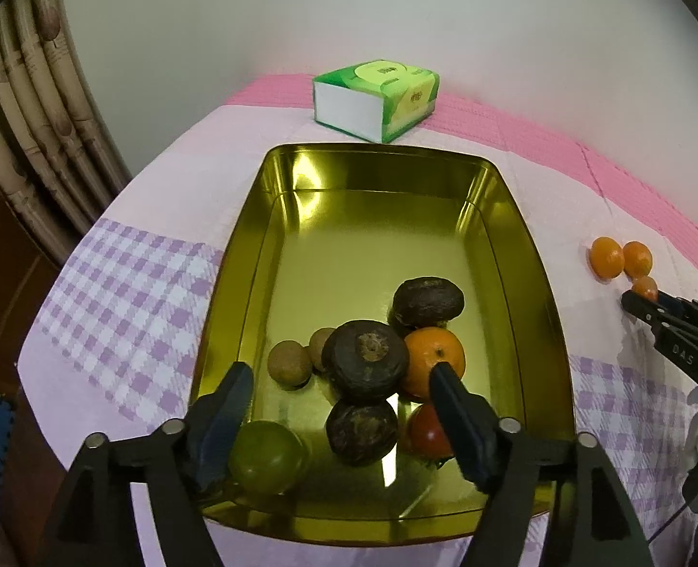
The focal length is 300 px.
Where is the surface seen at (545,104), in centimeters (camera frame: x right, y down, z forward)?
(30.8, -28.1, 32.4)

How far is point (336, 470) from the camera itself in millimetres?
130

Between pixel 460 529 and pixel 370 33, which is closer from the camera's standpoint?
pixel 460 529

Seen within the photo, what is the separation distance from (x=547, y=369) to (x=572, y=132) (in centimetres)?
44.3

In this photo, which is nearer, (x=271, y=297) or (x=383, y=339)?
(x=383, y=339)

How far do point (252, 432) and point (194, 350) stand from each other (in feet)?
0.245

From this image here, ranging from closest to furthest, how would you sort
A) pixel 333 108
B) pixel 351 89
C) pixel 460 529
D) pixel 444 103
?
pixel 460 529 → pixel 351 89 → pixel 333 108 → pixel 444 103

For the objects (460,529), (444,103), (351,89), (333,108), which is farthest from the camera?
(444,103)

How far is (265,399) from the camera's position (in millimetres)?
149

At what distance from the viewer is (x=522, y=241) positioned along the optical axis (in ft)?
0.536

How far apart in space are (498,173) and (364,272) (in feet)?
0.407

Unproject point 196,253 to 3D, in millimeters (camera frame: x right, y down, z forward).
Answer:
(-115, -23, 203)

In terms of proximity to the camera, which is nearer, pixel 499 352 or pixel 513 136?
pixel 499 352

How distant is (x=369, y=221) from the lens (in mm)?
219

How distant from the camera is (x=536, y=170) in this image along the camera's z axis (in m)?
0.280

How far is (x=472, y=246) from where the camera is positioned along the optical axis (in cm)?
21.0

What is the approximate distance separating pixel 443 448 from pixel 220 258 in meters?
0.186

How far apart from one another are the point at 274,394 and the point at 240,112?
0.370 meters

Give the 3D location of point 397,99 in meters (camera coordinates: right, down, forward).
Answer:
(0.049, -0.181, 0.249)

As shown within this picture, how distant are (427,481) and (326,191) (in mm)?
218

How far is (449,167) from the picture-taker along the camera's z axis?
0.684 ft

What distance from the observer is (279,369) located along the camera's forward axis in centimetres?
14.2

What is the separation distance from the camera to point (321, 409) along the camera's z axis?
148mm
